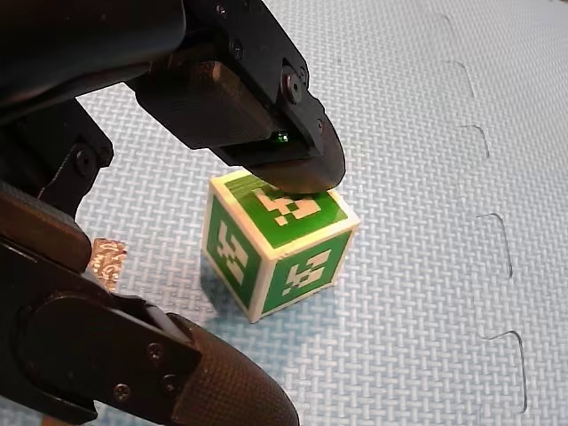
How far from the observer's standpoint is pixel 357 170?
252 millimetres

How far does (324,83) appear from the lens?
28.1 cm

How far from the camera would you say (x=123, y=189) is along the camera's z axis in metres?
0.233

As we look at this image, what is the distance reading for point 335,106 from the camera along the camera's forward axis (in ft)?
0.899
